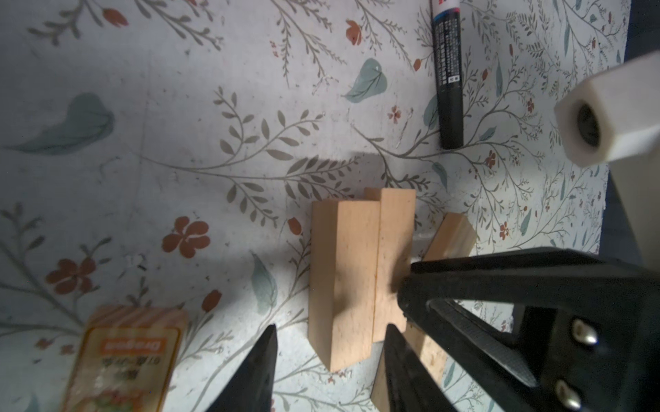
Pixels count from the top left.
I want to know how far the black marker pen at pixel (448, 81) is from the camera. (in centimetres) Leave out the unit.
15.7

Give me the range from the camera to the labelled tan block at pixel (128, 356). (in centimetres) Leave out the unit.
8.0

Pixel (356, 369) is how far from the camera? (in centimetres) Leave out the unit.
15.4

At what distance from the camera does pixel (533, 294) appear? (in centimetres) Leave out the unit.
8.6

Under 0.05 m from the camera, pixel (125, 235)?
nope

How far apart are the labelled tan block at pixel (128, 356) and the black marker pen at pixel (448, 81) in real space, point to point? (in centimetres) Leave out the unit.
21.1

